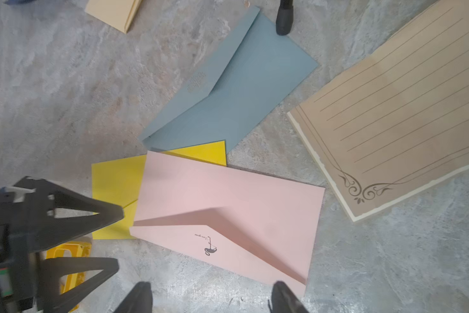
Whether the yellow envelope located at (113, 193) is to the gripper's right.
no
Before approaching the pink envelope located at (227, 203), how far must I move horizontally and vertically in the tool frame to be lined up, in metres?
right by 0.021 / down by 0.064
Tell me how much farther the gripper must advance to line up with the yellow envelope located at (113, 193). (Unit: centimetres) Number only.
21.1
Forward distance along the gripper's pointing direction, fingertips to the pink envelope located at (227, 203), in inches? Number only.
6.0
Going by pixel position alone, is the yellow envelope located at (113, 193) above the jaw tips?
yes
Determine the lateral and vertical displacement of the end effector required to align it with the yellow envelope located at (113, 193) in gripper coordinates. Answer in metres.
left by 0.146 / down by 0.089
